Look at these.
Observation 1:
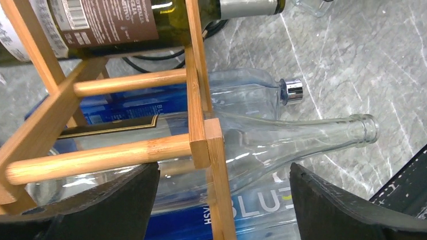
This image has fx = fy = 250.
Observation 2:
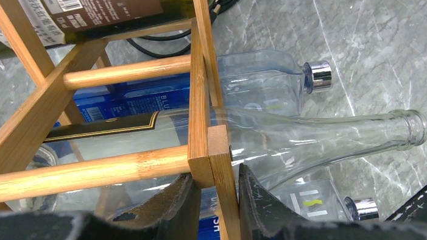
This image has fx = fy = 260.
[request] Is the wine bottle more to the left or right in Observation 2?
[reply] right
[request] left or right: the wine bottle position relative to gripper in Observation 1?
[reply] left
